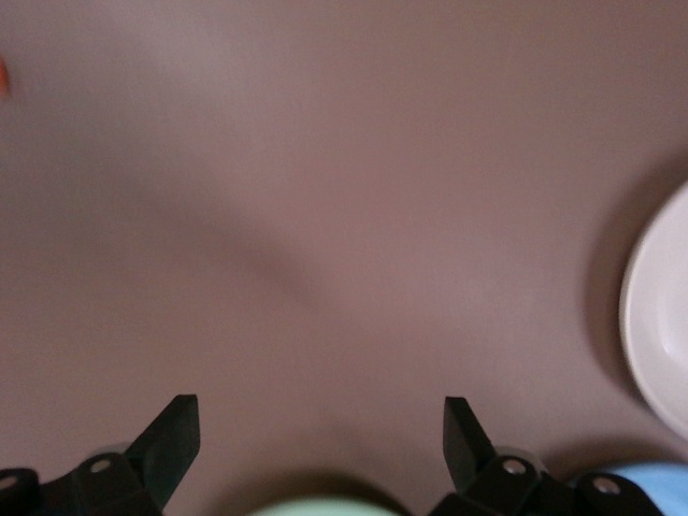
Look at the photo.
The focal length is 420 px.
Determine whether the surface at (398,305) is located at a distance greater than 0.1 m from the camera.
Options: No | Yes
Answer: Yes
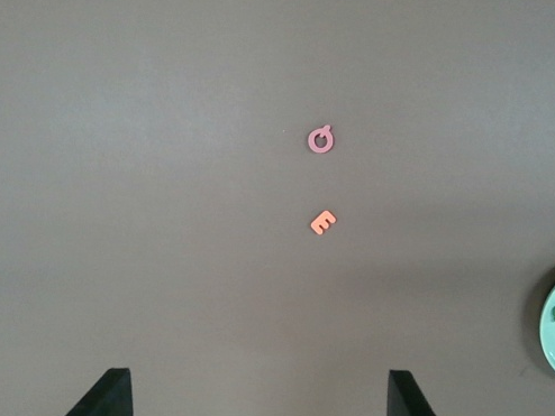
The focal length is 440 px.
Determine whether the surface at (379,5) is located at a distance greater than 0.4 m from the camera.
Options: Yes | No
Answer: Yes
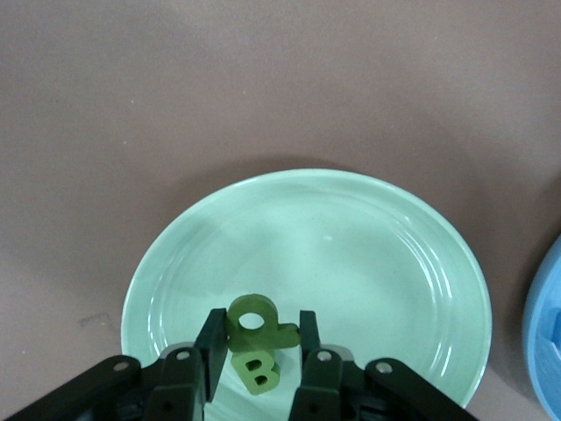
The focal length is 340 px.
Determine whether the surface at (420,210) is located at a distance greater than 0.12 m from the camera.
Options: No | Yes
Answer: Yes
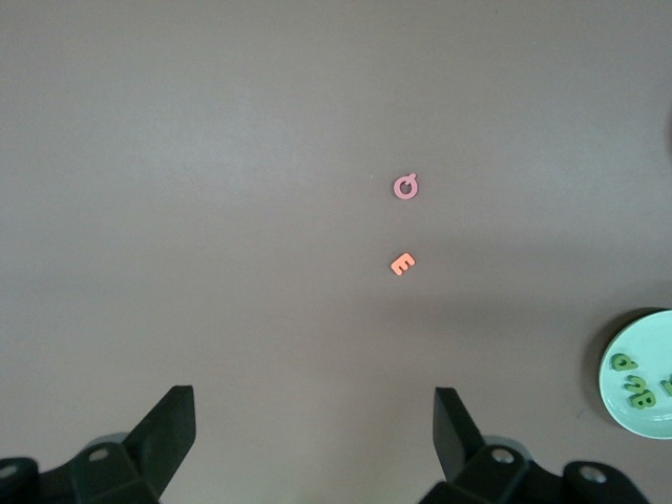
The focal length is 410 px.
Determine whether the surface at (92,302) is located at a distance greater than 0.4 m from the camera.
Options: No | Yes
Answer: Yes
